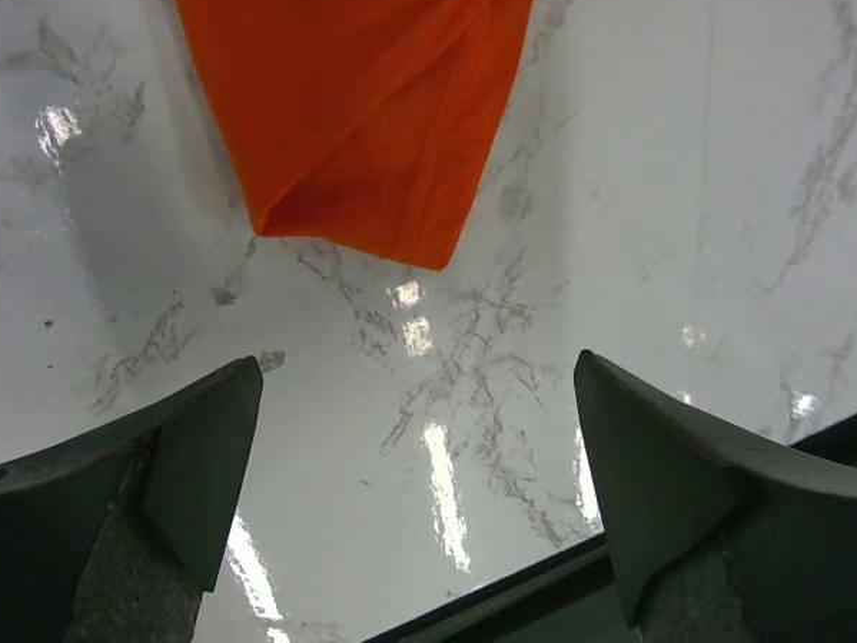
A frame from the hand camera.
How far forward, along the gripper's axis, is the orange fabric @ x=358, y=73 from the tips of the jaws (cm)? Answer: 5.7
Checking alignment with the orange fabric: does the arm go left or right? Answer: left
